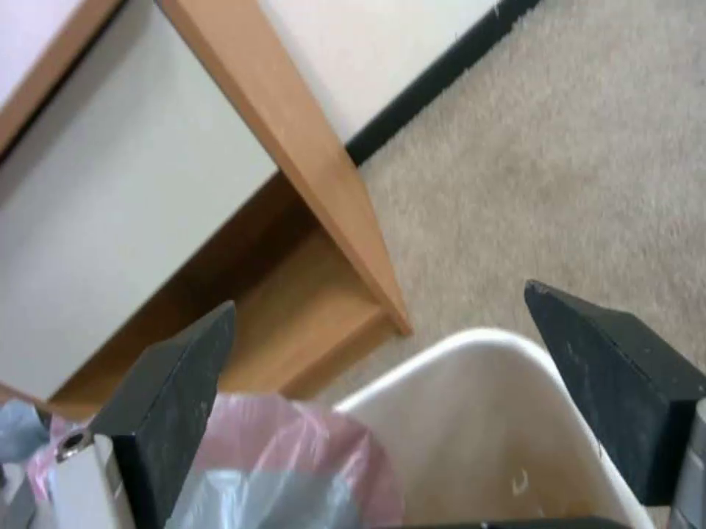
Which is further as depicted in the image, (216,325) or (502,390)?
(502,390)

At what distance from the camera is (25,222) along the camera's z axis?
0.314 metres

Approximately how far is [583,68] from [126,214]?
65.3cm

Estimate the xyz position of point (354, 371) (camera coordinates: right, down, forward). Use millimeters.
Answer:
(3, 121, 547)

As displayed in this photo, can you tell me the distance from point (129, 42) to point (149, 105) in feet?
0.124

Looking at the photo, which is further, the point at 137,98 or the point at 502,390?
the point at 137,98

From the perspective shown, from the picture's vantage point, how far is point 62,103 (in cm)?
27.6

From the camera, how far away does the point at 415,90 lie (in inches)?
27.72

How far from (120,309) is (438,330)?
0.394 metres

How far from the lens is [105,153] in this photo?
0.993 ft

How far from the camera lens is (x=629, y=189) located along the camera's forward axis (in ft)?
1.465

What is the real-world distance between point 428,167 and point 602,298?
33.0 cm

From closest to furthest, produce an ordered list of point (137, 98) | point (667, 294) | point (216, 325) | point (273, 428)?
point (216, 325) < point (273, 428) < point (137, 98) < point (667, 294)

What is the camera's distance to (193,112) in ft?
1.003

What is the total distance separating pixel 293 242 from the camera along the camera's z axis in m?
0.662

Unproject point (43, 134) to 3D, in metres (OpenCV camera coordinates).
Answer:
(-0.248, -0.079, 0.283)

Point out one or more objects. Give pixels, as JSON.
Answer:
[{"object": "bag", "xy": [279, 456]}]

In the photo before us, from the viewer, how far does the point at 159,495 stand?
7.8cm
